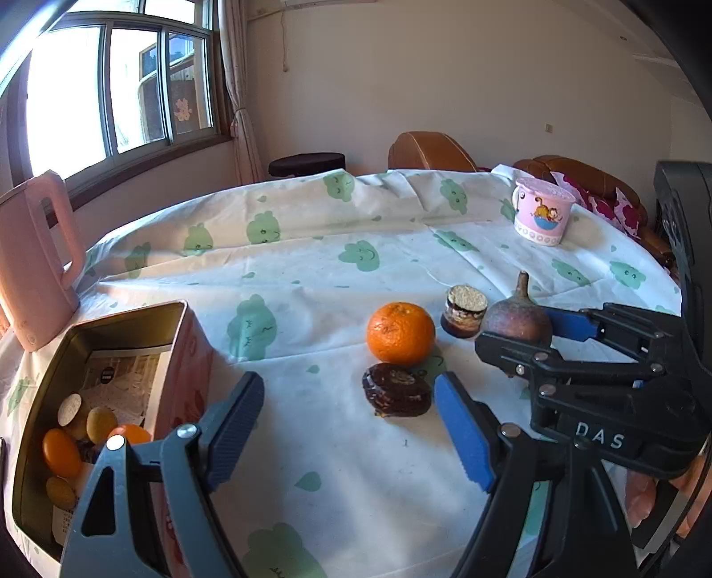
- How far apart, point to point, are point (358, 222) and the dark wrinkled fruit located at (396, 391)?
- Roughly 26.0 cm.
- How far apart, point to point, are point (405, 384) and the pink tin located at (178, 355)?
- Roughly 13.3 cm.
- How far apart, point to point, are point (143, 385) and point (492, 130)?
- Roughly 278.3 cm.
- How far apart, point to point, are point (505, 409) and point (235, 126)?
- Roughly 239.6 cm.
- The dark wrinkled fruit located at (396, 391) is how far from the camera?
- I'd say 13.7 cm.
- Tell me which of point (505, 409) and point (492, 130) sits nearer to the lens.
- I'd say point (505, 409).
